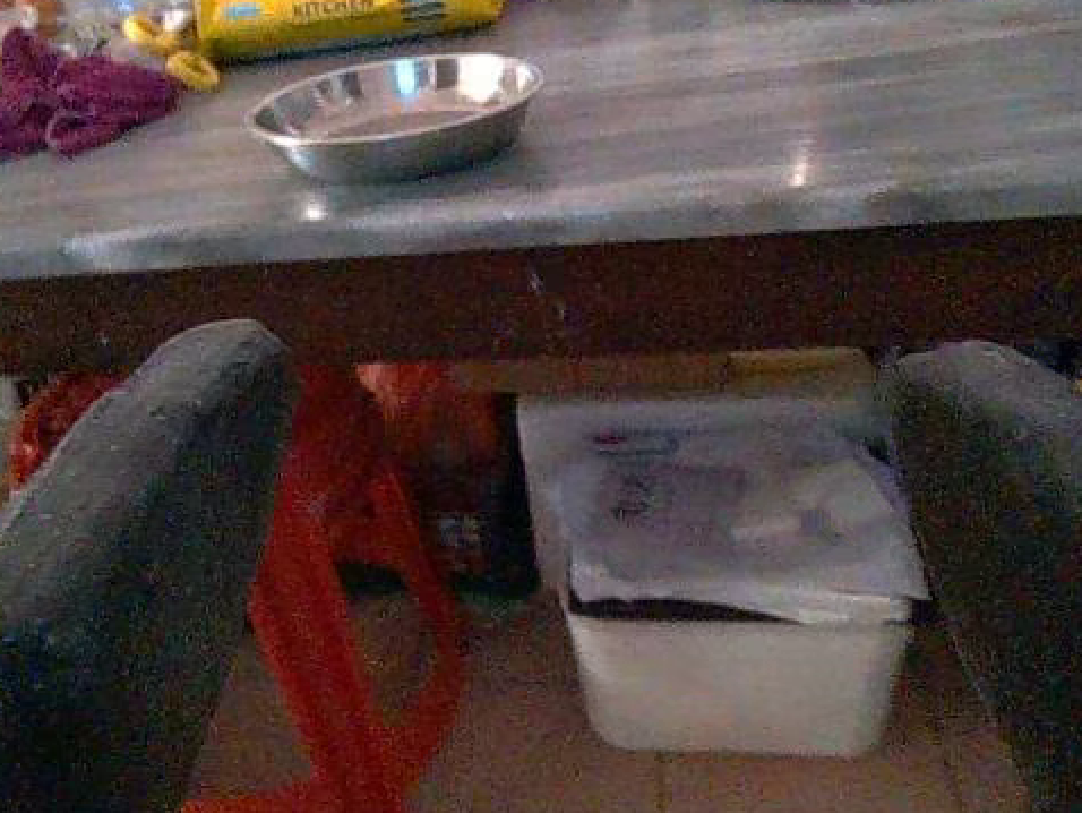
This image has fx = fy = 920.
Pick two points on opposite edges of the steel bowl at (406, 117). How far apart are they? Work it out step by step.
Physical span ≈ 13.2 cm
Opposite edges: (265, 144), (534, 93)
Span in the image = √((534 − 265)² + (144 − 93)²) = 274 px
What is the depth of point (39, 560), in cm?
6.0
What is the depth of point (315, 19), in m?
0.692
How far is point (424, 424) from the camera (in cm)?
107.0
